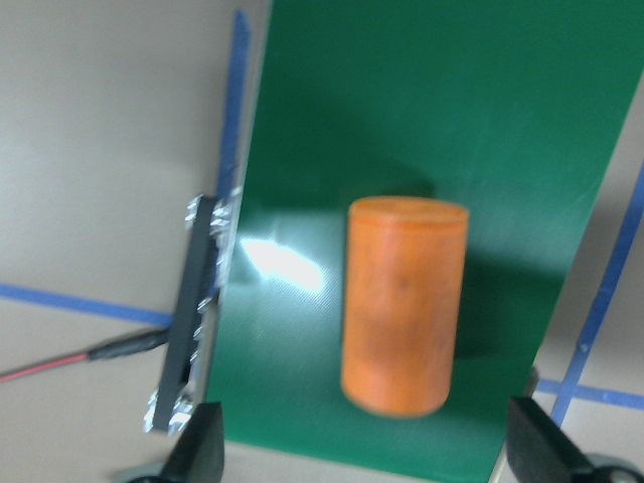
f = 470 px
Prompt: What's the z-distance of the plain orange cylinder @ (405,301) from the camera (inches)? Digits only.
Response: 7.1

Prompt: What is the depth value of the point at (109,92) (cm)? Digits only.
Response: 26.2

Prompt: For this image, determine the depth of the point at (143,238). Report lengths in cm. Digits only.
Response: 28.5

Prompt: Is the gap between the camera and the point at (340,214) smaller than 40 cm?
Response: Yes.

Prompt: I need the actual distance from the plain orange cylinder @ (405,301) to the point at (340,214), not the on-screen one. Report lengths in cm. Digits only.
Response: 5.0

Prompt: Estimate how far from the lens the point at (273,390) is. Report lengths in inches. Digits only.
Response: 9.1

